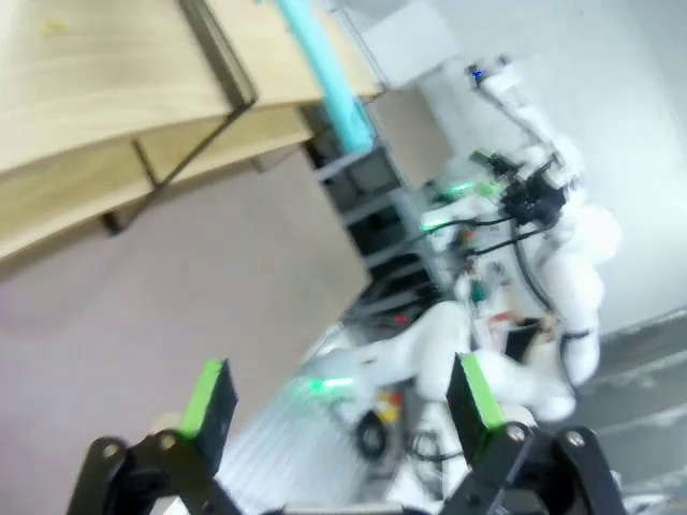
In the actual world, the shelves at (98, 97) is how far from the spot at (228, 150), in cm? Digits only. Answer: 35.4
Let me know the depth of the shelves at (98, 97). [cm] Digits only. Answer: 24.0
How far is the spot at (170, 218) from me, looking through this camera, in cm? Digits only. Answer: 65.5
